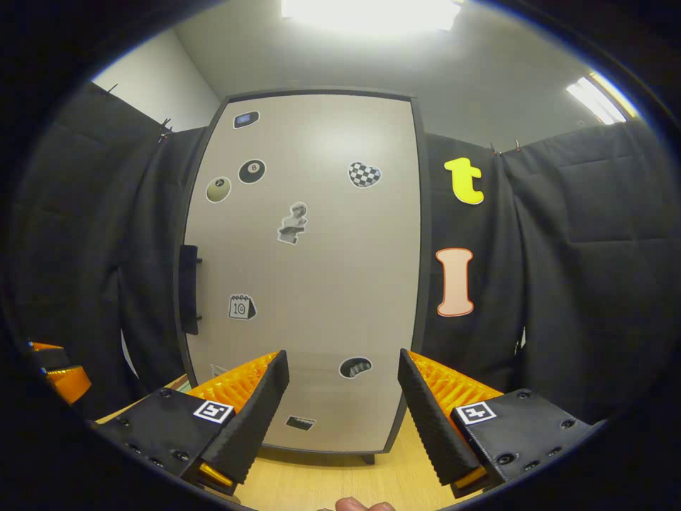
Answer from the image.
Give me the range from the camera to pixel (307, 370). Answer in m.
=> 0.288 m
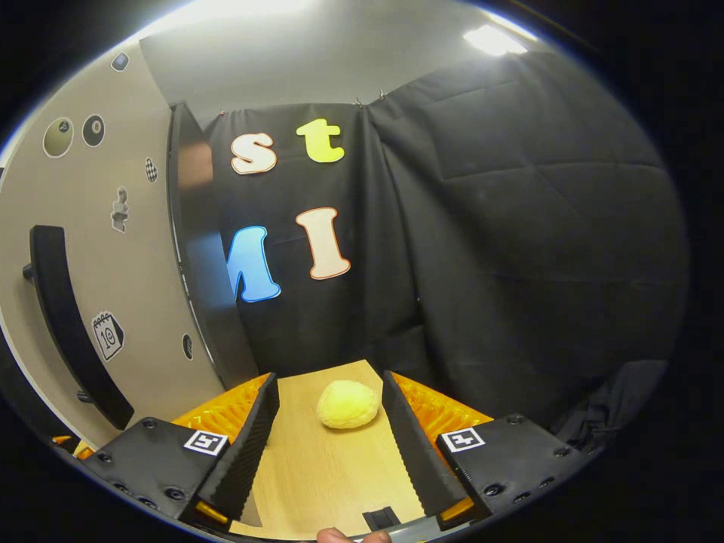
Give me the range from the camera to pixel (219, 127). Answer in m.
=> 0.694 m
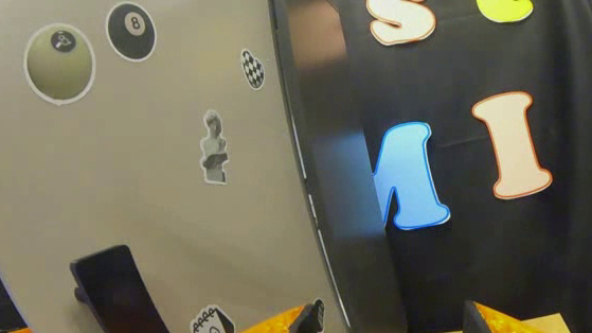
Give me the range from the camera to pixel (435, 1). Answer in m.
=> 0.791 m
